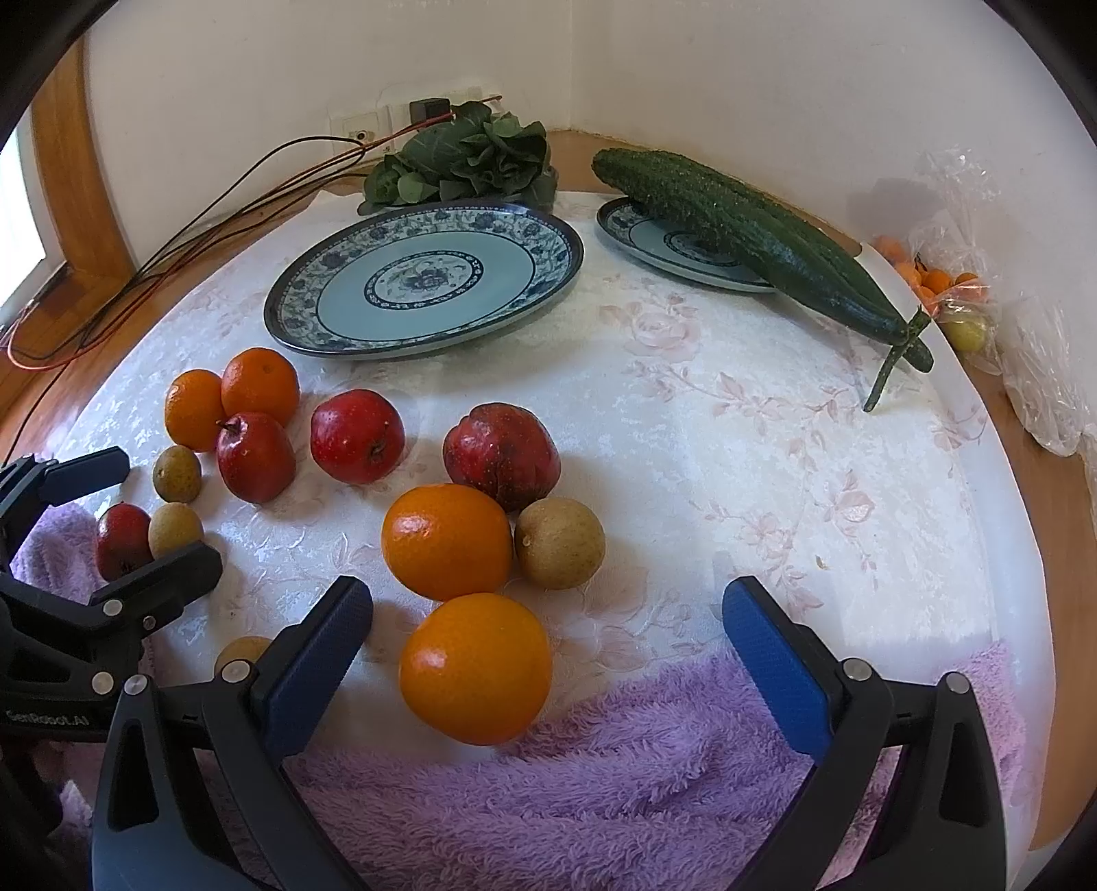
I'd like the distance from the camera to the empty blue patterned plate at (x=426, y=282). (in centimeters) 20.9 centimeters
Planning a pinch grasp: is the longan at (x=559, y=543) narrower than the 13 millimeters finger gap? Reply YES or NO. NO
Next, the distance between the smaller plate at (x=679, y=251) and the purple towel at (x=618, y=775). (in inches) 10.8 inches
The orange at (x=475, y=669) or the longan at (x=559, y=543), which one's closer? the orange
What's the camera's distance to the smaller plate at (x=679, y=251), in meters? 0.241 meters
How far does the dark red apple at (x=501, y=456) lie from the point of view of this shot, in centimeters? 11.1 centimeters
